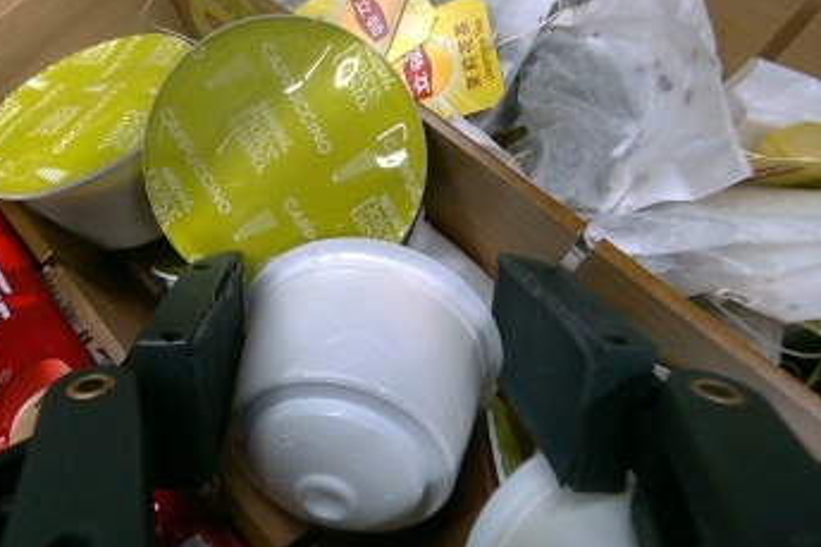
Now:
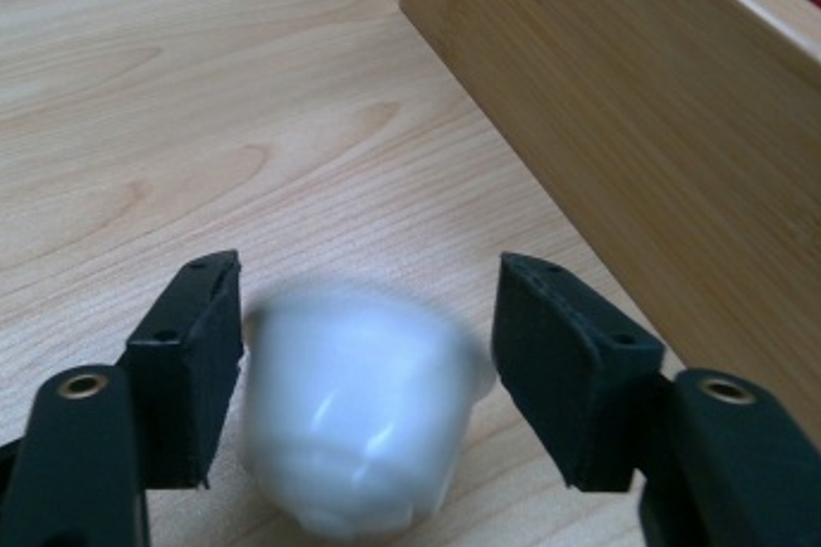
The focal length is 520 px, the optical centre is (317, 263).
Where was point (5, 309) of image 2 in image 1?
out of view
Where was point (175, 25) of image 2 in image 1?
out of view
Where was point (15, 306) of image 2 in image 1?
out of view
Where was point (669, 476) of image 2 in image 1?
on the gripper
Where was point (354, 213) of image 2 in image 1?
out of view
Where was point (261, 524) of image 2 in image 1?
out of view
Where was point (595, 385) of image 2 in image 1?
on the gripper
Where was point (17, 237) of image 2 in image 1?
out of view
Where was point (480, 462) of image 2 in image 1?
out of view
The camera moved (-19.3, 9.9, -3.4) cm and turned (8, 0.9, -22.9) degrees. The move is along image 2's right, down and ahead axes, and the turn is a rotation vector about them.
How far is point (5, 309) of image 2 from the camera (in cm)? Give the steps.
Match in image 1: out of view, so can't triangulate
Estimated depth: about 14.2 cm
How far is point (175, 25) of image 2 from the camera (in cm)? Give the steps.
Match in image 1: out of view, so can't triangulate
Estimated depth: about 20.3 cm
